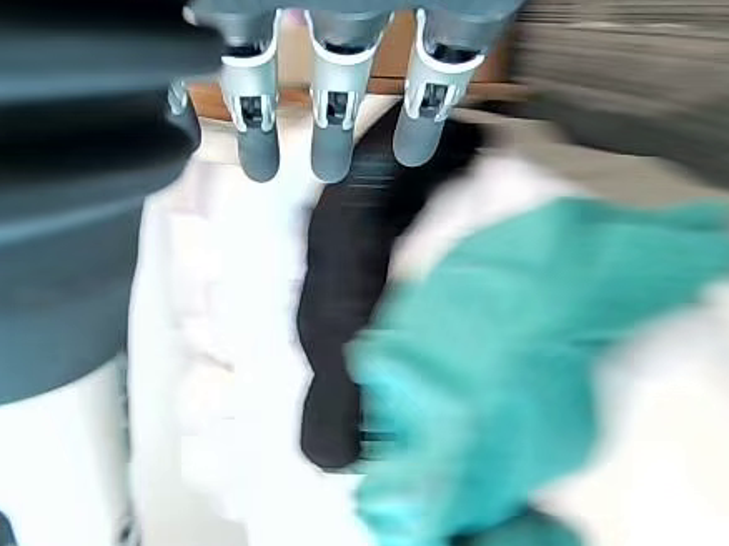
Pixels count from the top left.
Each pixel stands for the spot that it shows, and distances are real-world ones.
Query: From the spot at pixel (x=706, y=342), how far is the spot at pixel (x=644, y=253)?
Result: 4.0 cm
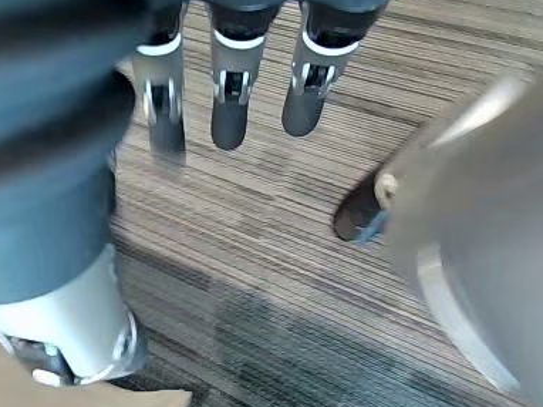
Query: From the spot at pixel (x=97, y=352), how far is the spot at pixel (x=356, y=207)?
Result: 43.1 cm
